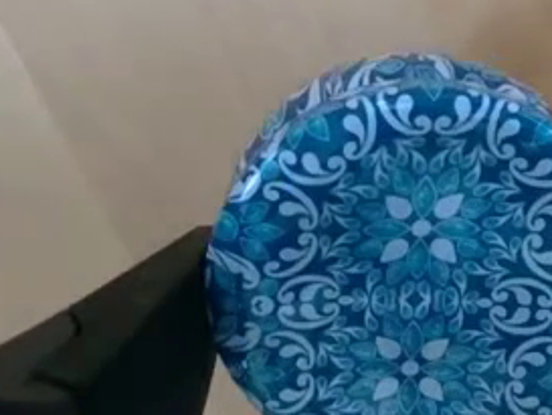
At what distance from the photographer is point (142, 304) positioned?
0.261 ft

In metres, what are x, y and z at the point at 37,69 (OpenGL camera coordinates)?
(-0.056, 0.033, -0.161)

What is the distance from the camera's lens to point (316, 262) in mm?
88

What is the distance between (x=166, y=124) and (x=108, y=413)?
103mm

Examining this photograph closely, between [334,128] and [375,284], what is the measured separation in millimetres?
22

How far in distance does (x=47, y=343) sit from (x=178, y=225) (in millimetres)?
103

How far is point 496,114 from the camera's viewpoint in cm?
7.7

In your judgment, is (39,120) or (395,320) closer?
(395,320)

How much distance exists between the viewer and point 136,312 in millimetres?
78

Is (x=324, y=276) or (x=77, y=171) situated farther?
(x=77, y=171)

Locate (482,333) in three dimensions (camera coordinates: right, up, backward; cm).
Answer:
(2.8, -1.7, -8.9)

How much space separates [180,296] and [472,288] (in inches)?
1.49

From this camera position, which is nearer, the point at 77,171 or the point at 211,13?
the point at 211,13

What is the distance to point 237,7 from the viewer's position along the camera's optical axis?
0.149 metres

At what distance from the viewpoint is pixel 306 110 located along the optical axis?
8.6 cm

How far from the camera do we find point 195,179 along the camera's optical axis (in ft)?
0.551

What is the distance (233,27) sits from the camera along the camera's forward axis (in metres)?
0.151

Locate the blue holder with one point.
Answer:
(421, 266)
